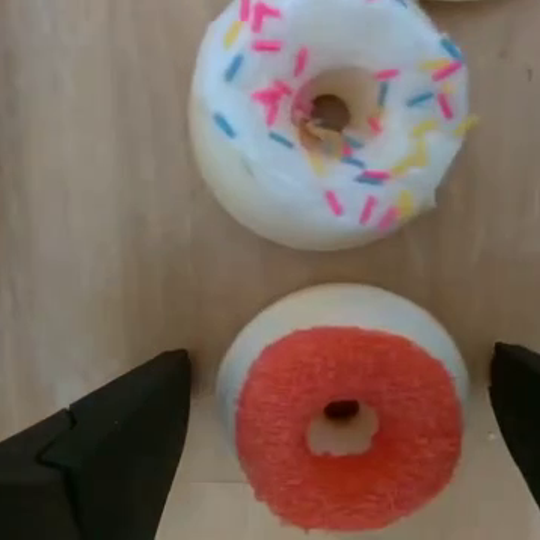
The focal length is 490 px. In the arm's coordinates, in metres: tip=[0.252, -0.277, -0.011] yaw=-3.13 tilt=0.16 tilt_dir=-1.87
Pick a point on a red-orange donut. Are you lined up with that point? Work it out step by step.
Red-orange donut: at (349, 415)
Spot straight below the gripper: (335, 359)
Error right in the picture: about 0.001 m
Error up in the picture: about -0.007 m
Picture right, in the arm's axes = (cos(yaw), sin(yaw)) = (cos(-3.13), sin(-3.13)) = (-1.000, -0.012)
Picture up, in the arm's axes = (-sin(yaw), cos(yaw)) = (0.012, -1.000)
Move = error right * picture right + error up * picture up = 0.001 * (-1.000, -0.012) + (-0.007) * (0.012, -1.000) = (-0.001, 0.007) m
New position = tip + move = (0.252, -0.277) + (-0.001, 0.007) = (0.251, -0.270) m
Distance to move = sqrt((-0.001)^2 + 0.007^2) = 0.007 m
Lined up (within 0.02 m)? 0.007 < 0.02, so yes
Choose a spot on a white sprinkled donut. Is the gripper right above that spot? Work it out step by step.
White sprinkled donut: at (329, 116)
Spot straight below the gripper: (335, 359)
Error right in the picture: about -0.003 m
Error up in the picture: about 0.050 m
Picture right, in the arm's axes = (cos(yaw), sin(yaw)) = (cos(-3.13), sin(-3.13)) = (-1.000, -0.012)
Picture up, in the arm's axes = (-sin(yaw), cos(yaw)) = (0.012, -1.000)
Move = error right * picture right + error up * picture up = -0.003 * (-1.000, -0.012) + 0.050 * (0.012, -1.000) = (0.004, -0.050) m
New position = tip + move = (0.252, -0.277) + (0.004, -0.050) = (0.256, -0.327) m
Distance to move = sqrt(0.004^2 + (-0.050)^2) = 0.050 m
Lined up (within 0.02 m)? 0.050 >= 0.02, so no
